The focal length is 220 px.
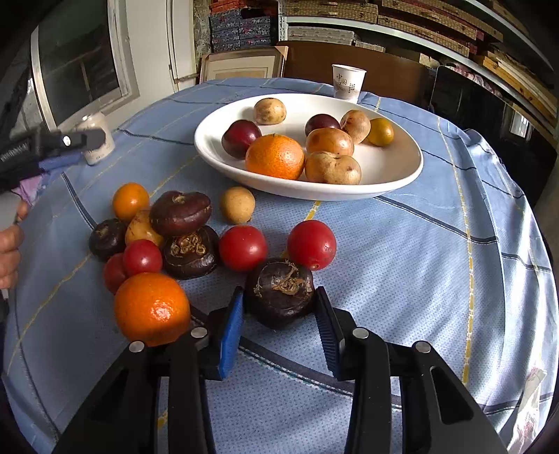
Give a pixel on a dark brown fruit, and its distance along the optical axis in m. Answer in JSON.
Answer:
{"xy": [281, 291], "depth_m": 0.112}

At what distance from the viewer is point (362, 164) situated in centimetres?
21.5

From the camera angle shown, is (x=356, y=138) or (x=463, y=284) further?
(x=356, y=138)

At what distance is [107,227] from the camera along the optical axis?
0.470 feet

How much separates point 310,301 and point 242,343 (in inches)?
1.84

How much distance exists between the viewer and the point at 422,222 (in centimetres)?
17.1

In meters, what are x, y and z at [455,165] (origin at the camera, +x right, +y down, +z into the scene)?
(0.283, -0.117, 0.248)

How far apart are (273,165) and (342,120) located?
5.46 inches

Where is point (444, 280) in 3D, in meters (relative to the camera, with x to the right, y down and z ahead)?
(0.131, 0.034, 0.133)

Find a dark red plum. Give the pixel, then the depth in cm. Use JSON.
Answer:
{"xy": [241, 138], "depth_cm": 18.7}

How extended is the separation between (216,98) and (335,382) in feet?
1.771

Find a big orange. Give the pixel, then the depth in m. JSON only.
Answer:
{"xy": [151, 307], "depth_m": 0.087}

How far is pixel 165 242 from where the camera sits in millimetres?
131

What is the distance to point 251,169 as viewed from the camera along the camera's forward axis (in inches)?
6.23

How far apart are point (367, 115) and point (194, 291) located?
1.043 feet

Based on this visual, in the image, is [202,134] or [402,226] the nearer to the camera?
[402,226]

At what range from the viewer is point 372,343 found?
0.069 m

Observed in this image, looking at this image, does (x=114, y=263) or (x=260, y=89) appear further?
(x=260, y=89)

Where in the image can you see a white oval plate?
(401, 174)

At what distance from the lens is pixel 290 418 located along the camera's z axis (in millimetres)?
84

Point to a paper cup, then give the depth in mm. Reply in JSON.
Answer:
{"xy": [347, 81], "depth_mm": 339}

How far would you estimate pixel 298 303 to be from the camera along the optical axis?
11.0cm
